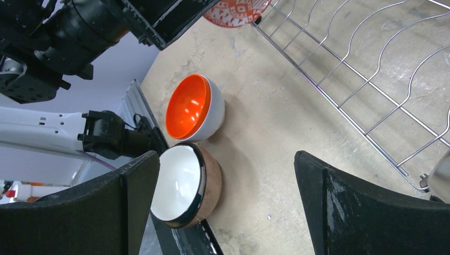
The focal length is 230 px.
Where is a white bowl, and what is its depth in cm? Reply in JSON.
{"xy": [180, 184], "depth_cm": 34.1}
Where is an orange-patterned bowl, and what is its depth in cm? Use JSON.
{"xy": [232, 13], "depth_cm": 26.1}
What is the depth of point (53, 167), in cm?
82.7
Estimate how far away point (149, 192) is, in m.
0.131
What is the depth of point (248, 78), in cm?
40.0
